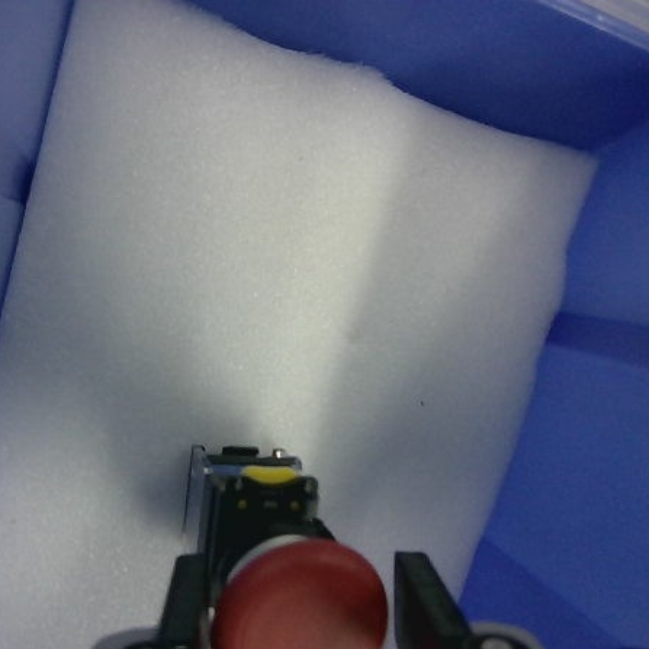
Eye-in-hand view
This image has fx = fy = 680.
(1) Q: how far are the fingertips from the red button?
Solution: 2.5 centimetres in a straight line.
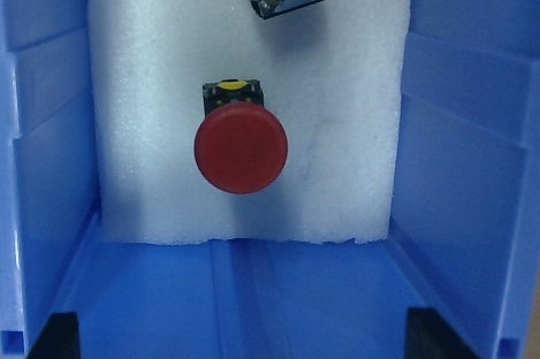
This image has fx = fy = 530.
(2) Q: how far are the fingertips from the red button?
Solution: 7.5 centimetres in a straight line.
